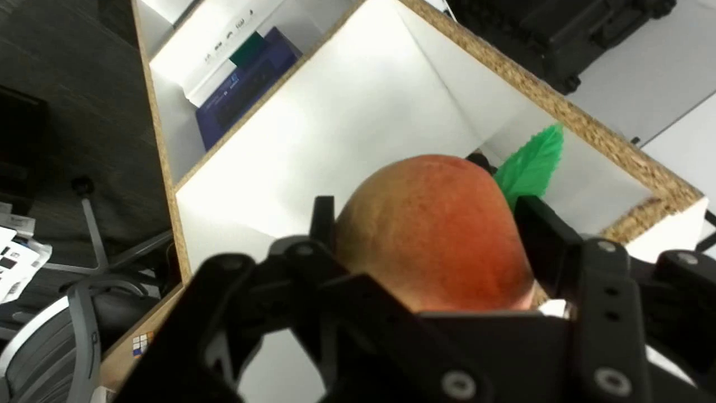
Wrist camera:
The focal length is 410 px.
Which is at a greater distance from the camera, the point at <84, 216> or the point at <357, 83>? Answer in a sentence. Comparing how far the point at <84, 216> and the point at <357, 83> are from the camera, the farther is the point at <84, 216>.
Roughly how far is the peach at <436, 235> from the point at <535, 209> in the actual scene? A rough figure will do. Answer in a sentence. Measured point to point, the peach at <436, 235> and the point at <535, 209> are 4 cm apart.
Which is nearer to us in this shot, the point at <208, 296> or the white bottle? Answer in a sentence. I can't see the white bottle here.
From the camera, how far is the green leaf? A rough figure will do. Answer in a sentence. The depth of the green leaf is 16 cm.
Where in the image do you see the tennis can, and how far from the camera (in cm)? I can't find the tennis can in this picture.
